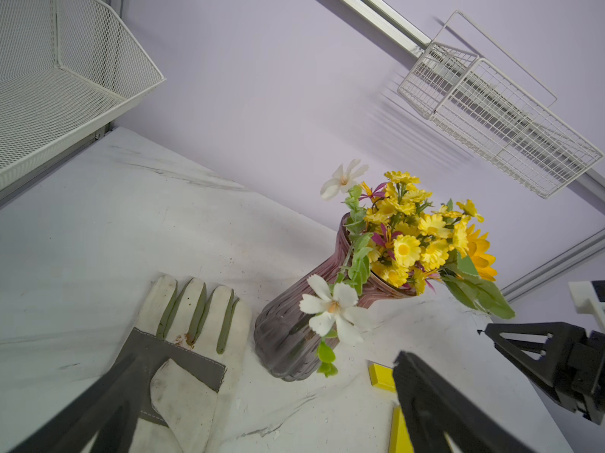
Input: The spot at pixel (550, 28) — depth? A rough figure will do. Tell me briefly.
Output: 0.46 m from the camera.
Input: Could you estimate how much farther the spot at pixel (383, 31) is from the camera than the spot at pixel (123, 231)? A rough figure will do. Tell me briefly.
Output: 0.08 m, approximately.
Input: does the spot at pixel (104, 58) exceed 0.2 m in distance from the camera
Output: Yes
